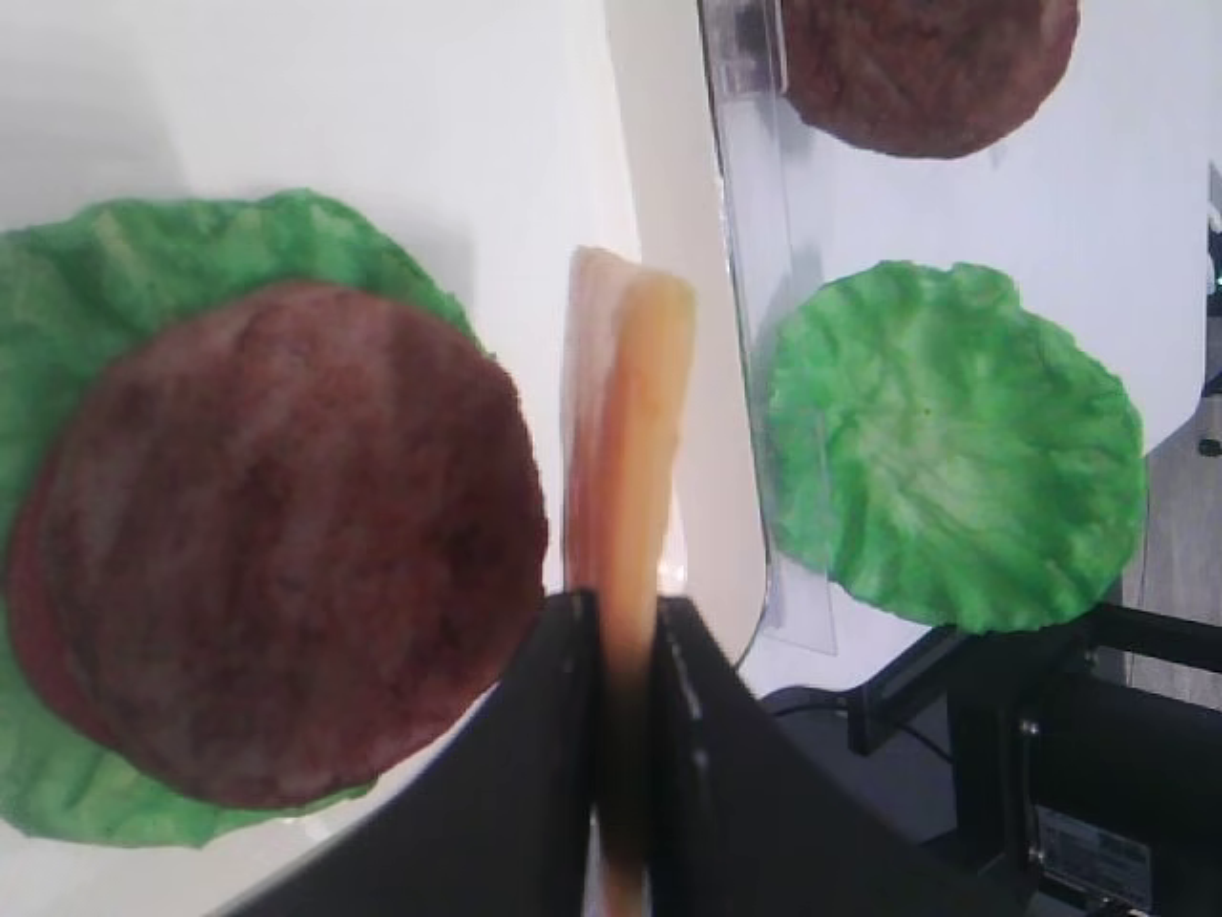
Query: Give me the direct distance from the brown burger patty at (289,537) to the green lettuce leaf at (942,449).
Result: 19.9 centimeters
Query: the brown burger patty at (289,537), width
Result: 8.3 centimeters
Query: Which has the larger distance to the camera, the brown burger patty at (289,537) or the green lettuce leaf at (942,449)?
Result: The green lettuce leaf
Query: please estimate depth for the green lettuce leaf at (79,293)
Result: 15.2 centimeters
